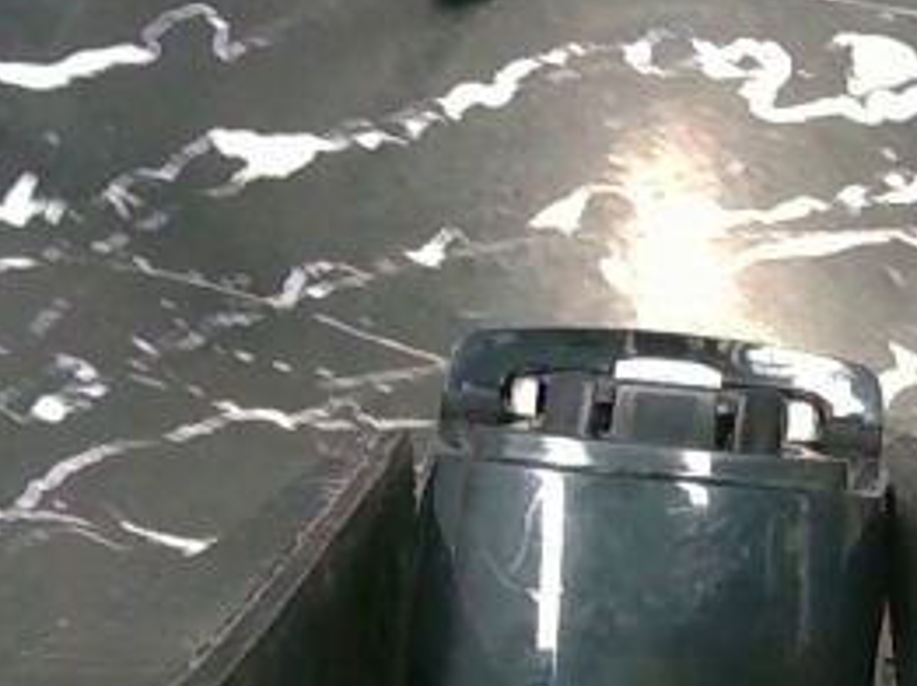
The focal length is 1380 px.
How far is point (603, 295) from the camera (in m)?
0.329
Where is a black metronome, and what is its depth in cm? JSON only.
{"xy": [649, 589], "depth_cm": 11.5}
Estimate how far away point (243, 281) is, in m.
0.345
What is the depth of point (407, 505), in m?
0.134
